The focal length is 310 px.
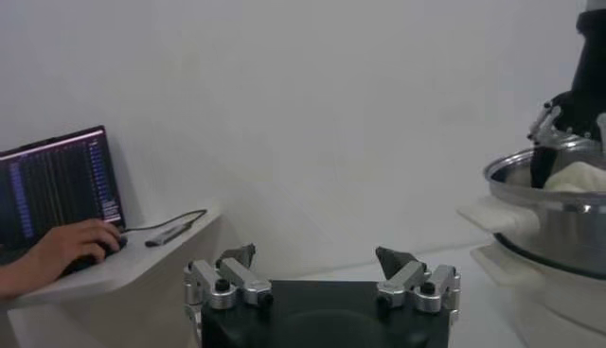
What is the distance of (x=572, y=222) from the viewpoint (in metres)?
0.259

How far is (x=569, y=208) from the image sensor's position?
0.258 meters

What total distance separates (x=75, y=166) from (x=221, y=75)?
42.5 centimetres

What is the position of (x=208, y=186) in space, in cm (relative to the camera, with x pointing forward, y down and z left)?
(73.5, 2.7, 22.6)

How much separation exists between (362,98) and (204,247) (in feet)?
1.672

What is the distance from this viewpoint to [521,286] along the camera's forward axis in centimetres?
31.0

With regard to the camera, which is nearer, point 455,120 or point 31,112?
point 455,120

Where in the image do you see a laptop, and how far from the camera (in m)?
(56,185), 0.754 m

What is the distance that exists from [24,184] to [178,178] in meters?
0.392

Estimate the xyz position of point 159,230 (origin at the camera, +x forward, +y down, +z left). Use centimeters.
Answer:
(64.4, 11.4, 30.1)

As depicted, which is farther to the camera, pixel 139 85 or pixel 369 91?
pixel 139 85

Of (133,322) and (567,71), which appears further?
(133,322)

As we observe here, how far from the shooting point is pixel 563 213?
263 mm

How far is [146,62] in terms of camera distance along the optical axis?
2.334 feet

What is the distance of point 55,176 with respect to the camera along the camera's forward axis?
75.2cm

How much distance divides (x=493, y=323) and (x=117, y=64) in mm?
891

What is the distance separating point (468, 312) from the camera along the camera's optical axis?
18.37 inches

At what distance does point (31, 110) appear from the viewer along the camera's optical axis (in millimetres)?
770
